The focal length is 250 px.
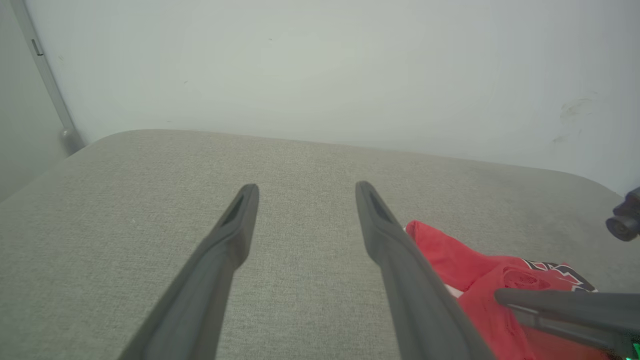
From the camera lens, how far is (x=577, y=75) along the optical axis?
0.61m

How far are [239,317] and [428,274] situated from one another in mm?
197

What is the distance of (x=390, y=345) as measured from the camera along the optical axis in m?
0.20

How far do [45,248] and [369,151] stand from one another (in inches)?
18.86

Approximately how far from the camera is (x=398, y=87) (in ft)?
2.07

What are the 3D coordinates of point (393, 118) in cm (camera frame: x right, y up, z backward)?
(20.5, 14.5, -67.5)

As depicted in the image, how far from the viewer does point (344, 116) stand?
0.67m

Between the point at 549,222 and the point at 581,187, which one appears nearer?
the point at 549,222

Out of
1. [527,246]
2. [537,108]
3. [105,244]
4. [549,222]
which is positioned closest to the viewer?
[105,244]

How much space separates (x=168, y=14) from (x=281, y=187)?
1.681ft

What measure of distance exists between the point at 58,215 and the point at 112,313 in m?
0.17

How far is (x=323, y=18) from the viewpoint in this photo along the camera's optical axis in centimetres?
54.7

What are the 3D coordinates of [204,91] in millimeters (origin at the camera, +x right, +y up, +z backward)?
(-298, 210, -640)

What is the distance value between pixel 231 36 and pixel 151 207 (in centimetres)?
45.0

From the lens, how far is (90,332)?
0.18 metres

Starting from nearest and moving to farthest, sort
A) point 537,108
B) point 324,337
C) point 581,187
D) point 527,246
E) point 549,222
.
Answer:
point 324,337 < point 527,246 < point 549,222 < point 581,187 < point 537,108

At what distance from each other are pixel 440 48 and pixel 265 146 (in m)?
0.48

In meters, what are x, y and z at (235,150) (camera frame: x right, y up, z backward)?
(-0.148, 0.037, -0.440)

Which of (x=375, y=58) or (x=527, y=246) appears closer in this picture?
(x=527, y=246)

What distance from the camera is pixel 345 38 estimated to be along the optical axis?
0.57 meters

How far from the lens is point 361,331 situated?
20.8cm

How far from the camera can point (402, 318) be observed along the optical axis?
0.06 m

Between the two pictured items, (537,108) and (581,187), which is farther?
(537,108)
